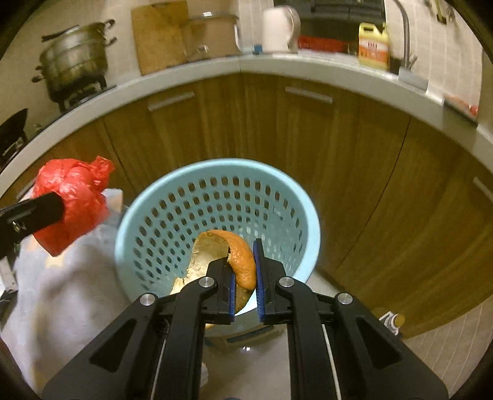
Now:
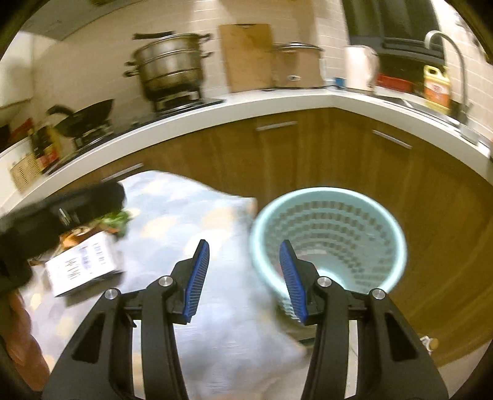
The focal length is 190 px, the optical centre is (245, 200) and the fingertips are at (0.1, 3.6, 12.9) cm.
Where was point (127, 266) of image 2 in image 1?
[19, 284]
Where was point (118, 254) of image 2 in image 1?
[13, 272]
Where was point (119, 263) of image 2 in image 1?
[12, 282]
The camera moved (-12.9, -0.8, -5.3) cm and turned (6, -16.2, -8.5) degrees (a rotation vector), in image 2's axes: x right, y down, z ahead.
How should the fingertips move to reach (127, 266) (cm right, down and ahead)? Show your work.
In image 1: (19, 284)
Lens distortion: too large to triangulate
Estimated depth ~ 21.4 cm
Right of the camera ~ -16.4 cm
Down from the camera ~ 9.1 cm
Offset = (right, down, depth) - fingertips = (-16.4, 9.1, 21.4) - (0.1, 3.6, 12.9) = (-16.5, 5.5, 8.5) cm
Between the fingers? no
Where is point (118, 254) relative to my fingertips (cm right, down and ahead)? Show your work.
In image 1: (13, 272)
Lens distortion: too large to triangulate
Estimated depth ~ 23.2 cm
Right of the camera ~ -19.3 cm
Down from the camera ~ 8.1 cm
Offset = (right, down, depth) - fingertips = (-19.3, 8.1, 23.2) - (0.1, 3.6, 12.9) = (-19.4, 4.5, 10.3) cm
Between the fingers? no
